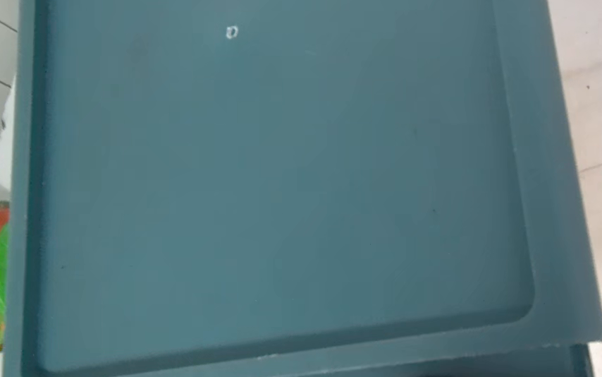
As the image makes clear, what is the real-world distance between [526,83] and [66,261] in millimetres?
159

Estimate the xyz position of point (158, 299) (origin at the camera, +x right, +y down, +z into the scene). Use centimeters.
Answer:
(-4.2, 3.3, 16.0)

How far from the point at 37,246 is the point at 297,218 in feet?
0.335

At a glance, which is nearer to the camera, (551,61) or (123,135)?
(551,61)

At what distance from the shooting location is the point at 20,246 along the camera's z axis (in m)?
0.194

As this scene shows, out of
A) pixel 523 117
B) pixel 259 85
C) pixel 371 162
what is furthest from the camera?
pixel 259 85

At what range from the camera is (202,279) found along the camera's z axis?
0.153 meters

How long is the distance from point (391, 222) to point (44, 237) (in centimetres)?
13.0

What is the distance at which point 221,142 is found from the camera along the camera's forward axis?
0.165m

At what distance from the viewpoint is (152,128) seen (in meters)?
0.181

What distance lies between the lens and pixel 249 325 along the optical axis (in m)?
0.140

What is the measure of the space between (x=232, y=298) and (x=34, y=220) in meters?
0.088

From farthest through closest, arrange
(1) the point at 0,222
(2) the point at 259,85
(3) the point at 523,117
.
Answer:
(1) the point at 0,222 > (2) the point at 259,85 > (3) the point at 523,117

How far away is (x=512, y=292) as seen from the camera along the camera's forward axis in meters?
0.104

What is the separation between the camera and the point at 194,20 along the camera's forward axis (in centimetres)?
18.5

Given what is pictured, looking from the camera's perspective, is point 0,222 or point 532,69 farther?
point 0,222

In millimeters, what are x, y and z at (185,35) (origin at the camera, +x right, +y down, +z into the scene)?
(-35, -46, 186)

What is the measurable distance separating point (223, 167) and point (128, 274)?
4.5 cm

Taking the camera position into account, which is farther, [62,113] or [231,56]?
[62,113]

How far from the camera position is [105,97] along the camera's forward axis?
0.197 meters

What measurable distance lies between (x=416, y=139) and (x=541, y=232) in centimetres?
4.3

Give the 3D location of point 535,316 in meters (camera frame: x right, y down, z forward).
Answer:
(0.054, 0.027, 0.098)

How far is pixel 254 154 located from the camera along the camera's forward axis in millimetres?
157
